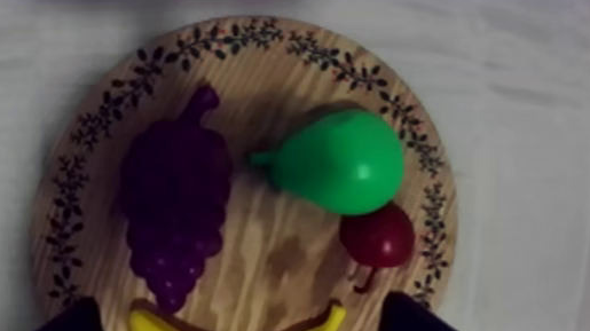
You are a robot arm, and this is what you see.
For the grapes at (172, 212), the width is 2.4 in.
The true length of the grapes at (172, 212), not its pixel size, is 4.6 in.
